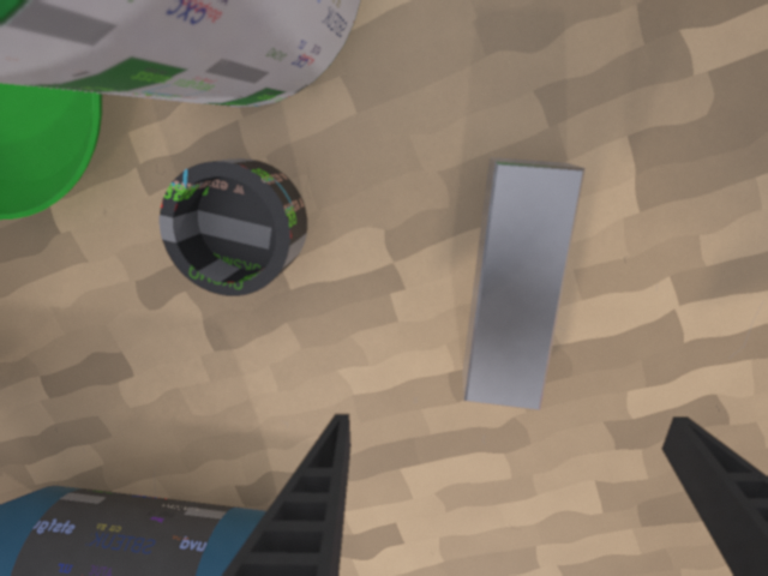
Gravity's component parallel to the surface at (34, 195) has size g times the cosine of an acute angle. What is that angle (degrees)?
42
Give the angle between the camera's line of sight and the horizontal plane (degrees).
71
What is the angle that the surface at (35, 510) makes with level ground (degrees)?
84
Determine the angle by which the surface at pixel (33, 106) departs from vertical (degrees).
90
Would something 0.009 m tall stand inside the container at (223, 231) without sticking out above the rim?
yes
